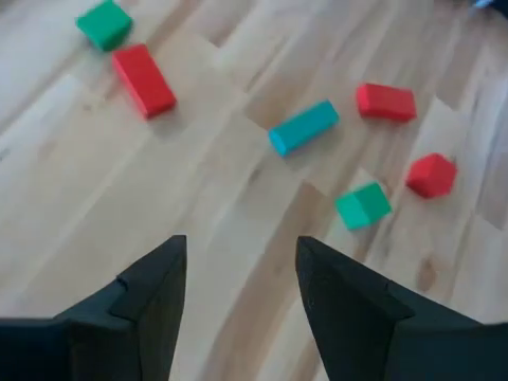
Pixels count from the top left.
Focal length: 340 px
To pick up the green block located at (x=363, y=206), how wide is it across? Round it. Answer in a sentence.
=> The width of the green block located at (x=363, y=206) is 0.04 m.
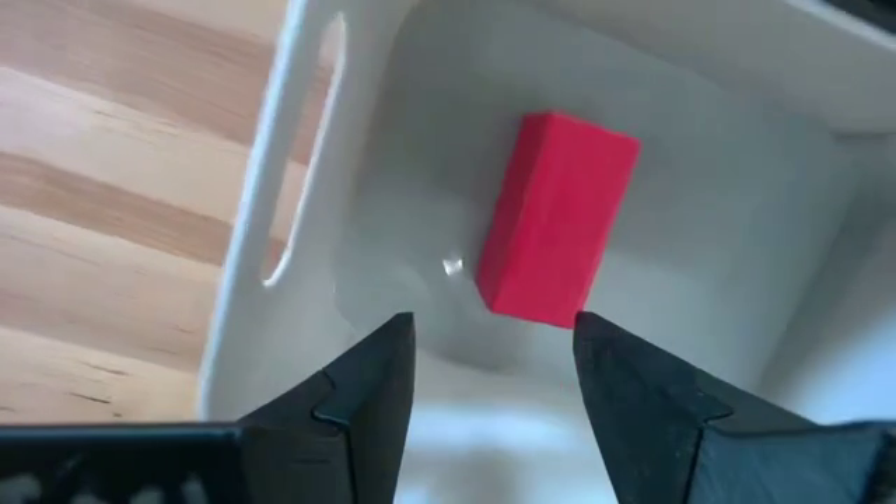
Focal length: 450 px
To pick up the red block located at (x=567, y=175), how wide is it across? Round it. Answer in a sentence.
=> The width of the red block located at (x=567, y=175) is 0.04 m.
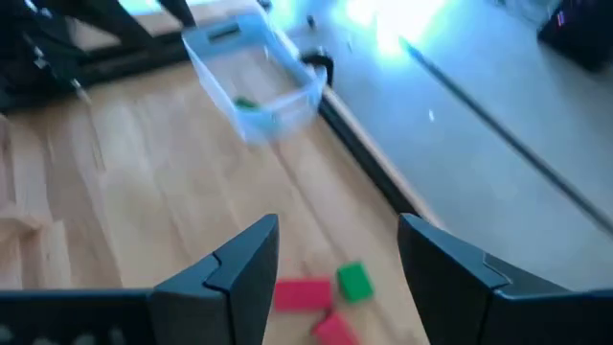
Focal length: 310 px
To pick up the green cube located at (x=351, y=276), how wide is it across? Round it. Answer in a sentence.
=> The width of the green cube located at (x=351, y=276) is 0.03 m.
